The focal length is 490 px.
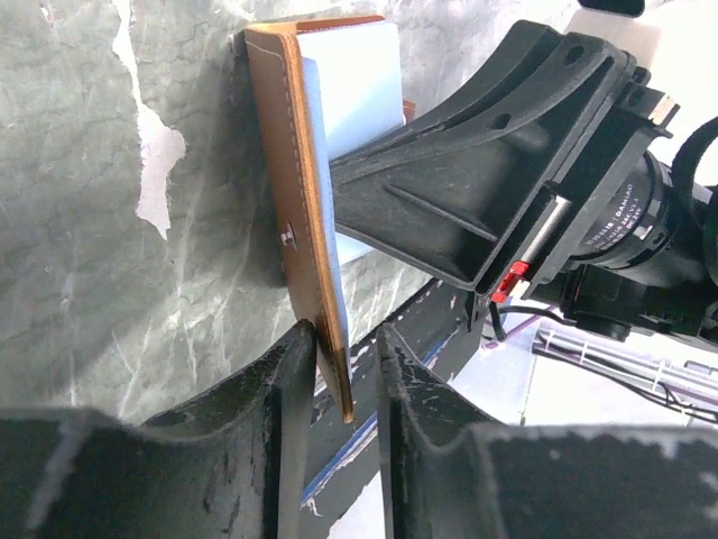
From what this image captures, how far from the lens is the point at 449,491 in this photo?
0.05m

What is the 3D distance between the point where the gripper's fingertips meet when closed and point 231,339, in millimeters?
63

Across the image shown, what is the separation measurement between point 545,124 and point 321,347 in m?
0.11

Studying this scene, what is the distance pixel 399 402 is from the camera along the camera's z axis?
85 millimetres

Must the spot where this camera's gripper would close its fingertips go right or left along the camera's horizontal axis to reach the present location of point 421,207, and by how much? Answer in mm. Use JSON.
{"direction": "right", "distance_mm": 28}

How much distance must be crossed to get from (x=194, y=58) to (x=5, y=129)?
5.7 centimetres

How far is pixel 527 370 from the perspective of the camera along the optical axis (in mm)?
823

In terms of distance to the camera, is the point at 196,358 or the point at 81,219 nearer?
the point at 81,219

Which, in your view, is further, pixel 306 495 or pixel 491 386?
pixel 491 386

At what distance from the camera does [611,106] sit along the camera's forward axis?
17.0 centimetres

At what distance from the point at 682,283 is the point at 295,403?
224 millimetres

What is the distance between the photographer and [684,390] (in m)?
0.71

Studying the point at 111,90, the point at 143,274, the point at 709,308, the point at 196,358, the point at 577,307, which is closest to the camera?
the point at 111,90

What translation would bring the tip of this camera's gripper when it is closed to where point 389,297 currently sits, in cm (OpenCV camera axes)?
(2.3, -0.1, 15.1)

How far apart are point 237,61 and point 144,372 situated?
10.7 centimetres

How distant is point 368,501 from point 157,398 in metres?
0.22

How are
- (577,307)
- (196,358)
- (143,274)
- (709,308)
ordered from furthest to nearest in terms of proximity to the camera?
1. (577,307)
2. (709,308)
3. (196,358)
4. (143,274)

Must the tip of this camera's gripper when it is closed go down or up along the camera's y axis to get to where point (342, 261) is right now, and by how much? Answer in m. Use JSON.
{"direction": "up", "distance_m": 0.022}

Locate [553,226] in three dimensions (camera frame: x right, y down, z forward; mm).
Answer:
(75, -17, 186)

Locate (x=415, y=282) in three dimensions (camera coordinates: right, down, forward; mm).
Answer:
(38, 9, 327)

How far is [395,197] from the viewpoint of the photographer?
18.4cm

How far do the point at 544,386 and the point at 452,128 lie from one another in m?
0.84

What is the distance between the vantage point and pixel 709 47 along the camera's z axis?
1.829ft

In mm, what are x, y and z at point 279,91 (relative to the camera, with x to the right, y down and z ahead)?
(-22, -50, 136)

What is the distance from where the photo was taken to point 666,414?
2.450 ft

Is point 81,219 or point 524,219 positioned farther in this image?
point 524,219

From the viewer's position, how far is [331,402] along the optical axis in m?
0.27
